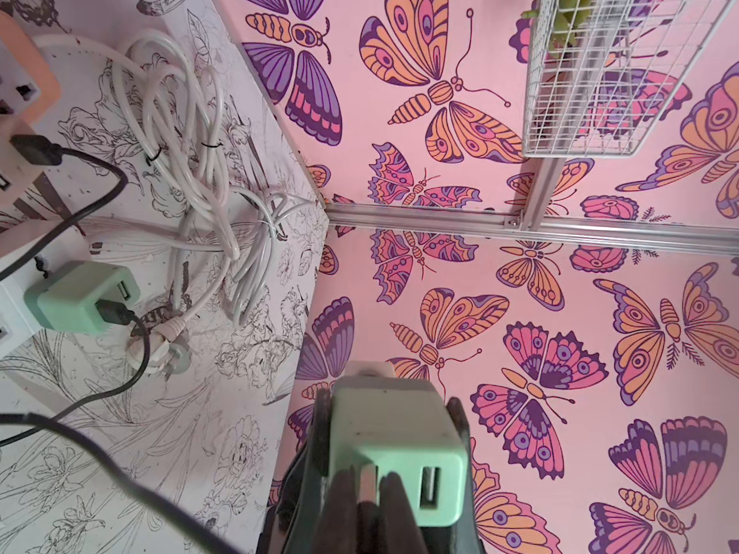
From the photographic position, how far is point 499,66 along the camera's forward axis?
1.560 ft

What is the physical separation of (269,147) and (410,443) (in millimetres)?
518

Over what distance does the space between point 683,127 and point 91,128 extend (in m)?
0.665

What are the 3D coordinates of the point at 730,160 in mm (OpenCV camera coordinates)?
(504, -153, 541)

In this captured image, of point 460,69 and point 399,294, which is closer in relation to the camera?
point 460,69

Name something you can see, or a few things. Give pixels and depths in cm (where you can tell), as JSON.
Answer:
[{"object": "mint-green square USB charger block", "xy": [395, 444], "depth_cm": 11.4}, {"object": "black cable", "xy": [193, 526]}]

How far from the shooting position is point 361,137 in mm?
635

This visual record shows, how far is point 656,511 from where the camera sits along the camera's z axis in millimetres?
586

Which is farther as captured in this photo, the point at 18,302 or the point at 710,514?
the point at 710,514

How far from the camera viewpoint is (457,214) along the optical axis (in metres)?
0.783

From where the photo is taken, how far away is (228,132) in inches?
18.20

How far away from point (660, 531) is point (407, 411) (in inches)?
27.09

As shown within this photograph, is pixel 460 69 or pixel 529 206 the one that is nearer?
pixel 460 69

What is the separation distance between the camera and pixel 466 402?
2.259 feet

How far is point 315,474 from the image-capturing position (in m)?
0.128

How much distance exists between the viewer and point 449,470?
114 millimetres

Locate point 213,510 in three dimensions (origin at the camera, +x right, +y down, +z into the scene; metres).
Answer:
(-0.201, 0.282, 0.502)

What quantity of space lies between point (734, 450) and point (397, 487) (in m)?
0.775
